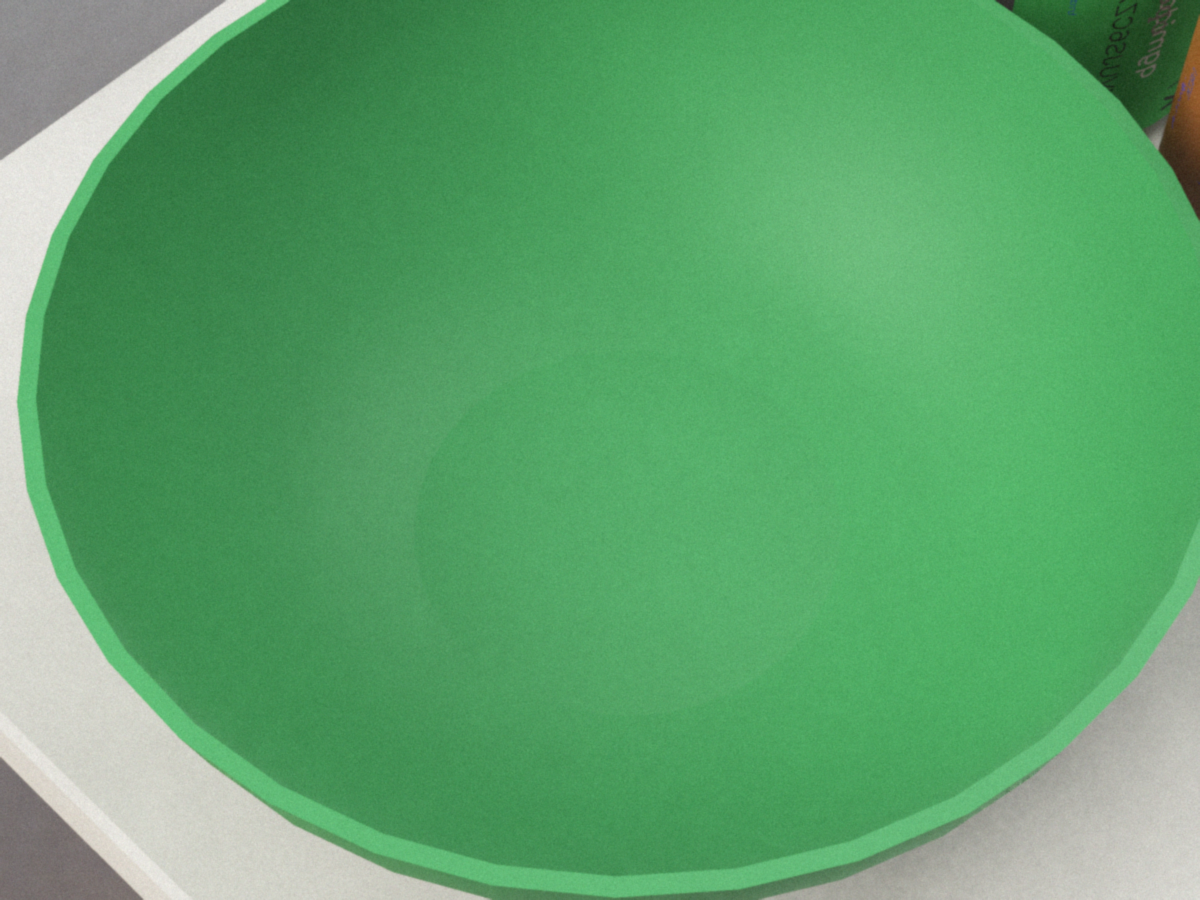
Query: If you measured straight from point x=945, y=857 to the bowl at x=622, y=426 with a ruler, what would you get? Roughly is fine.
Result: approximately 10 centimeters
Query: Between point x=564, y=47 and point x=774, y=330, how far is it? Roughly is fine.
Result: approximately 7 centimeters
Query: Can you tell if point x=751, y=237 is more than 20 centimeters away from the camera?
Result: yes
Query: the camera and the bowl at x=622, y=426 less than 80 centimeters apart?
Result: yes
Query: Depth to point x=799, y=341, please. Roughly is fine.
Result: approximately 41 centimeters
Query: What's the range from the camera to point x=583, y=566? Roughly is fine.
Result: approximately 39 centimeters
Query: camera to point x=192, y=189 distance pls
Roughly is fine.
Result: approximately 38 centimeters
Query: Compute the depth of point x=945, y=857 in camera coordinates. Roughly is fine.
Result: approximately 36 centimeters
